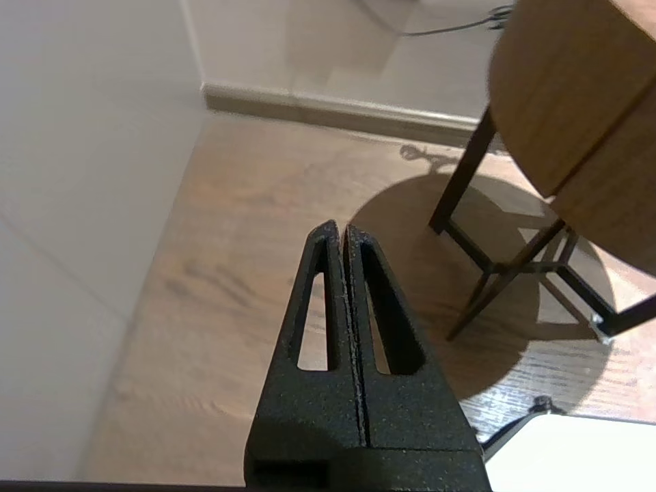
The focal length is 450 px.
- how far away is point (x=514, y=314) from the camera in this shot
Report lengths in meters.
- 0.817m
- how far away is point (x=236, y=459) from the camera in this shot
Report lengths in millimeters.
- 705mm
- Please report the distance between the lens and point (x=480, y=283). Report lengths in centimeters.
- 79.8cm
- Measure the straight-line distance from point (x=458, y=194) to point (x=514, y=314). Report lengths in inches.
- 9.5in
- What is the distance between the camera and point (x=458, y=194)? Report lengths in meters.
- 0.787m
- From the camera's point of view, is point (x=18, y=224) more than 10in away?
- yes
